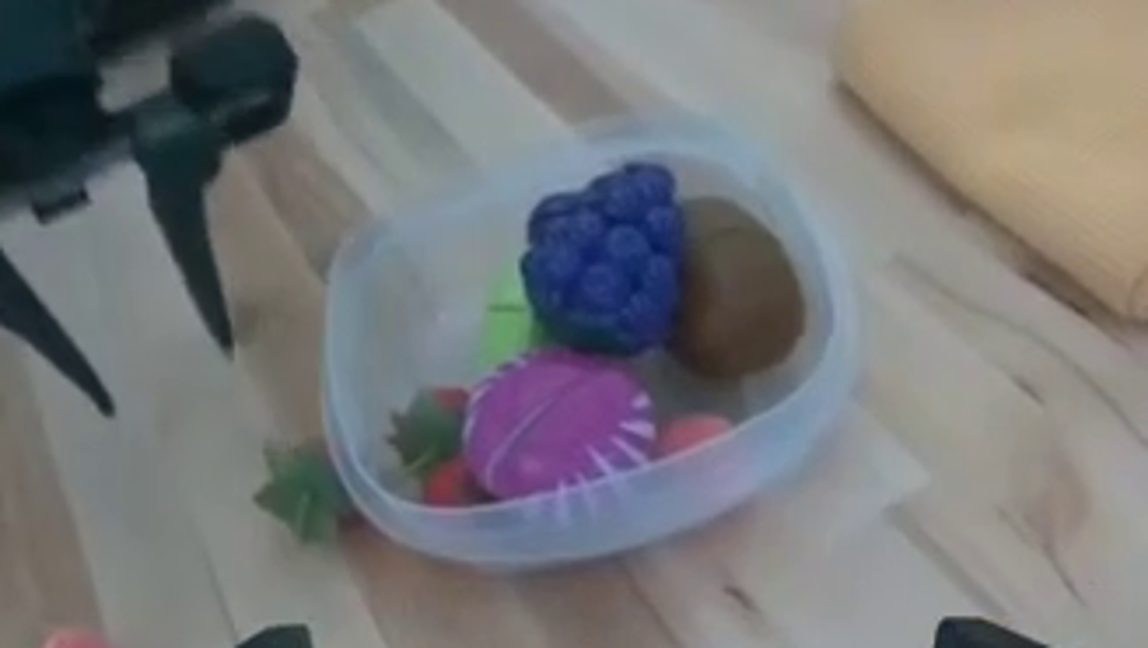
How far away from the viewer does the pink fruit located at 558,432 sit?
Somewhere near 32.7 centimeters.
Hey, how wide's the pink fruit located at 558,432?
About 5.7 centimeters across.
